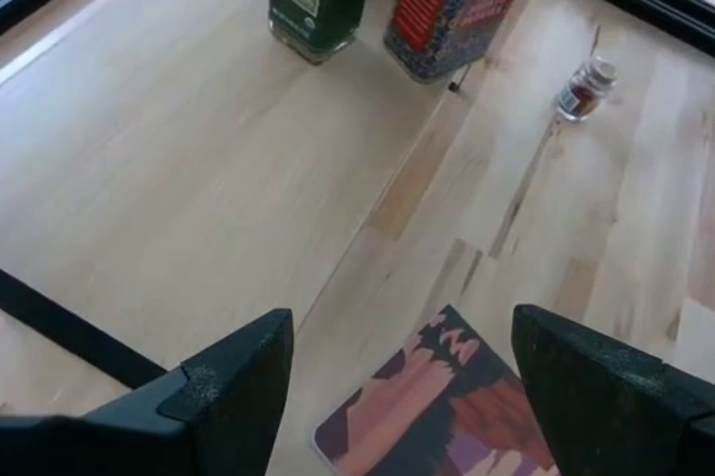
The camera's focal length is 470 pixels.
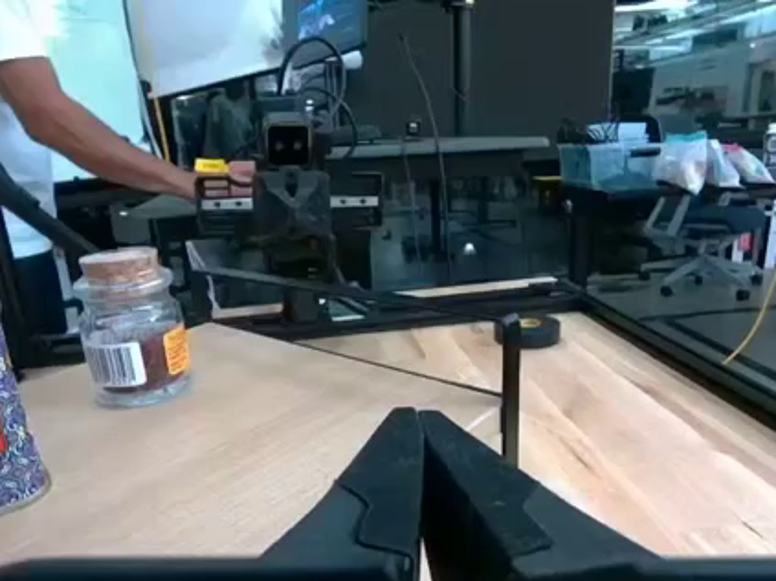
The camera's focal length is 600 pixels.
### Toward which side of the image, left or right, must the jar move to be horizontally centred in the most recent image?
right

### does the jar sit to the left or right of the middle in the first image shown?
right

